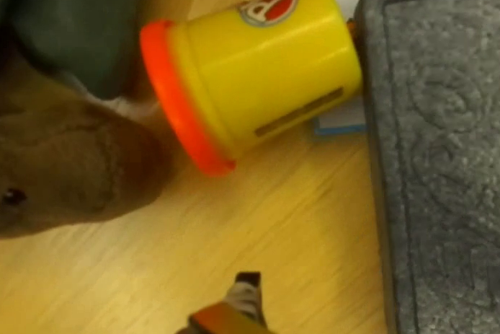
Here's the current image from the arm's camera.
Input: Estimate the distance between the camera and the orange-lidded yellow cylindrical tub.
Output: The camera is 145 mm from the orange-lidded yellow cylindrical tub.
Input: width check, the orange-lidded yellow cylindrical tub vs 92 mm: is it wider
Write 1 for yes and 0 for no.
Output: 0
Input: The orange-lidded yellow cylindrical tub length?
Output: Around 55 mm, longest side.
